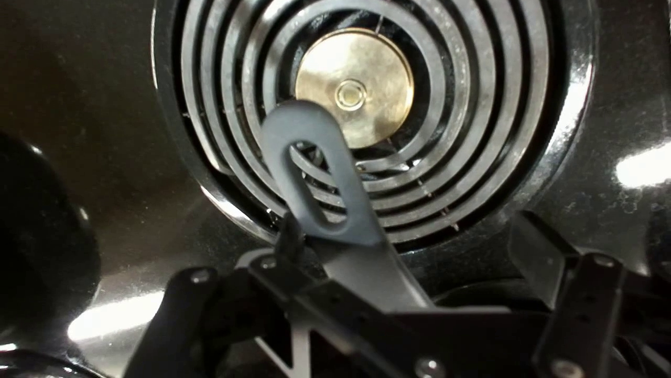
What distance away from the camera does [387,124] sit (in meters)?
0.205

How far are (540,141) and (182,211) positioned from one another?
22.8 cm

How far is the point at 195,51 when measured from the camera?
209mm

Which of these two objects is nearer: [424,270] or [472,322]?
[472,322]

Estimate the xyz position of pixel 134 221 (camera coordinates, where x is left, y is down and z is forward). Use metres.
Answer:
(0.147, 0.023, 0.277)

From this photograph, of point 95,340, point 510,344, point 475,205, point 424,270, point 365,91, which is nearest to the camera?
point 510,344

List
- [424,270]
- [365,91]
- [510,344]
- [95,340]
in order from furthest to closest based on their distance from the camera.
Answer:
[95,340], [424,270], [365,91], [510,344]

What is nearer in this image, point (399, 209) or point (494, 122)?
point (494, 122)

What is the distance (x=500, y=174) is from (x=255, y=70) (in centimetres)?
14.4

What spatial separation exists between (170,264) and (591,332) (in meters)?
0.277

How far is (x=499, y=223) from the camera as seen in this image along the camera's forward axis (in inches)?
8.91

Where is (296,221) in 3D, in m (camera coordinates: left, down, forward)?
(0.016, 0.012, 0.148)

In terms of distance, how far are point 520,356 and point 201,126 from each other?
0.201 metres

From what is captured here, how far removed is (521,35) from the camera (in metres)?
0.182

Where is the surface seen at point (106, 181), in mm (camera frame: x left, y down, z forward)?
(160, -6, 266)

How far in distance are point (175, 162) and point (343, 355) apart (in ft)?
0.682

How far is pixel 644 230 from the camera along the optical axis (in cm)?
22.1

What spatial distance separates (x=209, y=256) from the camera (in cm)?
28.1

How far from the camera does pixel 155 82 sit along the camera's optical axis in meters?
0.228

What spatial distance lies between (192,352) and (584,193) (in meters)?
0.220

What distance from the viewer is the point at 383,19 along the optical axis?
19.0 centimetres

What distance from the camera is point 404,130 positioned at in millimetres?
212
